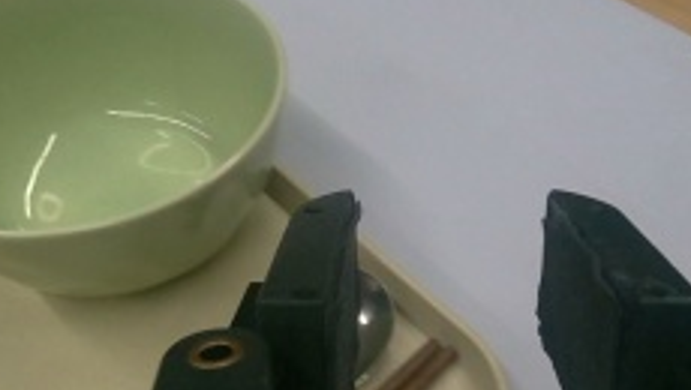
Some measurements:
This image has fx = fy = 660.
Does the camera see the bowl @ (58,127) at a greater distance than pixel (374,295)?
Yes.

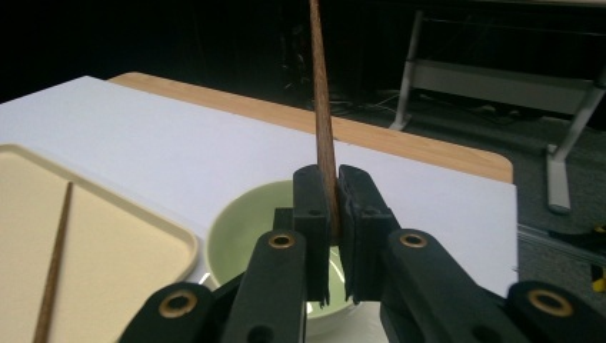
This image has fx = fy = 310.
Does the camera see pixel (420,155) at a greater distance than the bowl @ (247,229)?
Yes.

